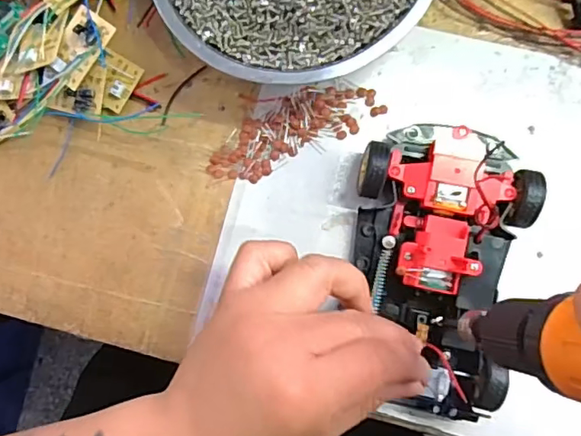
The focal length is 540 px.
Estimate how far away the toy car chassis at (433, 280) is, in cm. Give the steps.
Edges: (461, 125), (406, 405)
Physical size ≈ 14.4 cm
Size in pixels = √((461 − 406)² + (405 − 125)²) = 285 px
Distance = focal length × physical size ÷ size in pixels = 540 × 14.4 ÷ 285 = 27.3 cm
